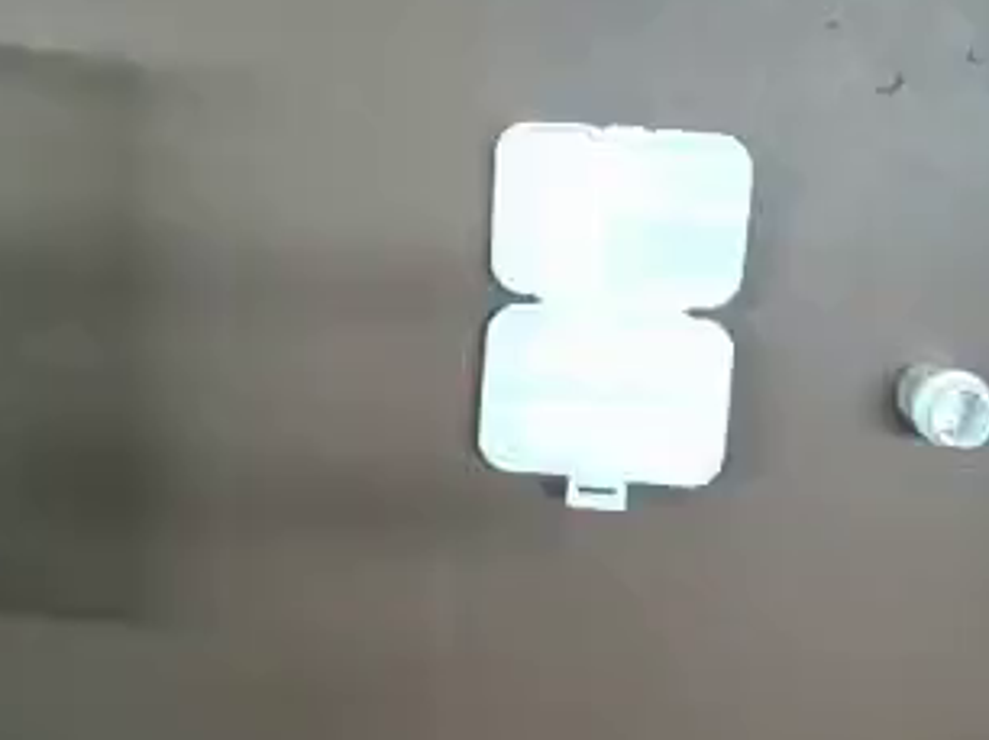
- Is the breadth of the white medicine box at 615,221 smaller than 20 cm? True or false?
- True.
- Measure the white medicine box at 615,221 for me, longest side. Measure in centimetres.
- The physical length of the white medicine box at 615,221 comes to roughly 16.4 cm.
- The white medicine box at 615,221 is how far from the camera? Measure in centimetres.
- Looking through the camera, the white medicine box at 615,221 is about 54.3 cm away.
